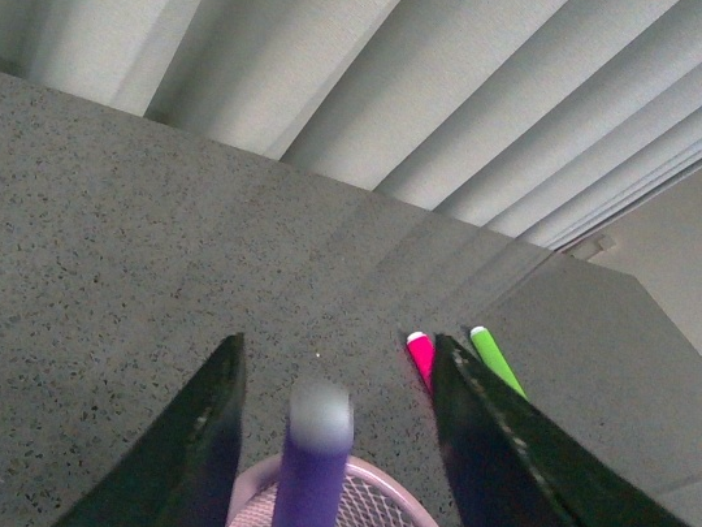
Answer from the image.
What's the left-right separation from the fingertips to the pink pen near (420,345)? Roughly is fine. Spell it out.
Right: ninety-one millimetres

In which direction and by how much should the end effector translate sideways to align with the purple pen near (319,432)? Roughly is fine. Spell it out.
Left: three millimetres

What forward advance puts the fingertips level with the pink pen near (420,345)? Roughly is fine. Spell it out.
Two hundred eighteen millimetres

